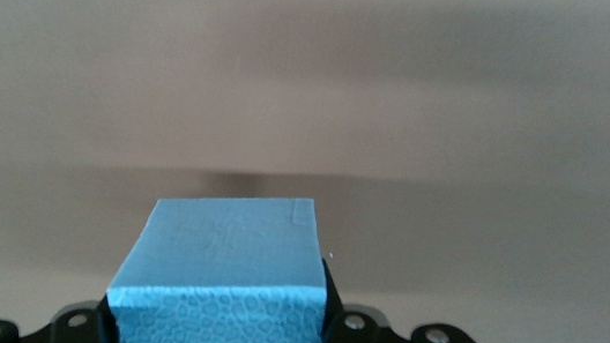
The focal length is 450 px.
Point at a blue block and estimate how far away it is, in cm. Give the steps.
Pixel: (216, 295)
Opposite edges: (108, 295), (325, 295)
Span in the image = 325 − 108 = 217 px
True span ≈ 5.8 cm
Distance from the camera = focal length × true span ÷ span in the image = 450 × 5.8 ÷ 217 = 12.0 cm
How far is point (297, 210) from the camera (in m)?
0.163
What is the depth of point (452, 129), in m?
0.197
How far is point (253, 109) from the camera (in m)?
0.198
